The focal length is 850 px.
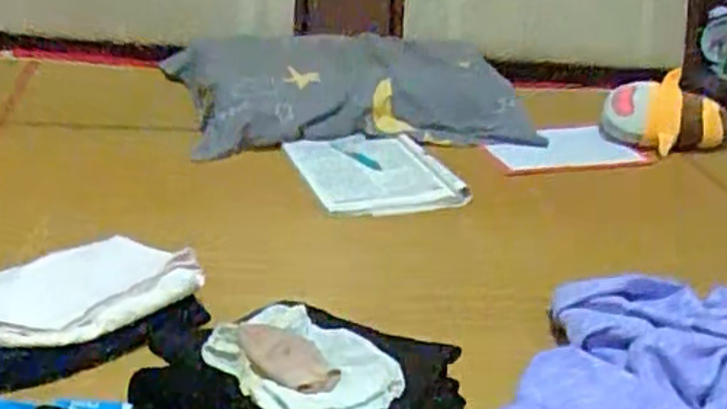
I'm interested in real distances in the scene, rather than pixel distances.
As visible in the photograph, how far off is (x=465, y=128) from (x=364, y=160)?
0.216 m

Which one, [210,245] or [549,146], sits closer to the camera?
[210,245]

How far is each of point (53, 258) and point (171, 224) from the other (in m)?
0.368

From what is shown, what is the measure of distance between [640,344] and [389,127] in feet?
2.407

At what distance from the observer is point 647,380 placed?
803 mm

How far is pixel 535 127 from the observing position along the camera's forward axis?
1.548 m

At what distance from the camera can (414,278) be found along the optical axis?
1277 millimetres

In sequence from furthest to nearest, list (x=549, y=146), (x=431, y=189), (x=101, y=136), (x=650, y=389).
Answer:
(x=549, y=146), (x=101, y=136), (x=431, y=189), (x=650, y=389)

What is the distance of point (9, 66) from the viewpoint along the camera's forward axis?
4.832 feet

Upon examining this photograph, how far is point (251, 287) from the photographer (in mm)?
1334

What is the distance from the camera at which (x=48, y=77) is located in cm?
143.3

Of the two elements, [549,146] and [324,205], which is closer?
[324,205]

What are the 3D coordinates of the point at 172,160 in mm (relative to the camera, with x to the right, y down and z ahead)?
(-307, -70, 1388)

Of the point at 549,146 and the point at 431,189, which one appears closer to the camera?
the point at 431,189

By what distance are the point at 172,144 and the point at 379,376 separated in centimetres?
78.9

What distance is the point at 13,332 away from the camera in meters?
0.806

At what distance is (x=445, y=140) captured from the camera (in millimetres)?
1493

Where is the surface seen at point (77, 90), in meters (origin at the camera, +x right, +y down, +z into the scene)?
(-0.471, -0.187, 1.434)

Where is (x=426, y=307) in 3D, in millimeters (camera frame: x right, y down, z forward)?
(96, 158, 1282)

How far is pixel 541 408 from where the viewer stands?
76.5cm

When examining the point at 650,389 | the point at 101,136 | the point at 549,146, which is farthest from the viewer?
the point at 549,146

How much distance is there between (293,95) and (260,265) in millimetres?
307

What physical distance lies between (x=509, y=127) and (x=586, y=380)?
0.781 meters
